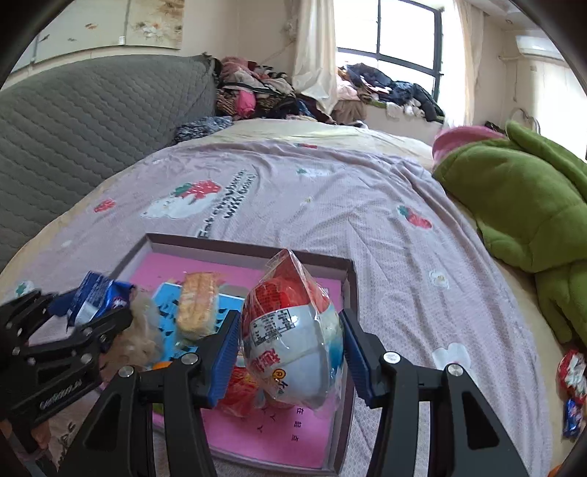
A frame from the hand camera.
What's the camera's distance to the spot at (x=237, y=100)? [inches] 51.3
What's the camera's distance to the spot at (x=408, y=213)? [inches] 14.9
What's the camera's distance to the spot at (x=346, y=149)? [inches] 29.4
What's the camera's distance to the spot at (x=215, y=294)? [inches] 8.8
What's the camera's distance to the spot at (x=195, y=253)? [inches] 11.3
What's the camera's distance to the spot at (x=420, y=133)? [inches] 78.8
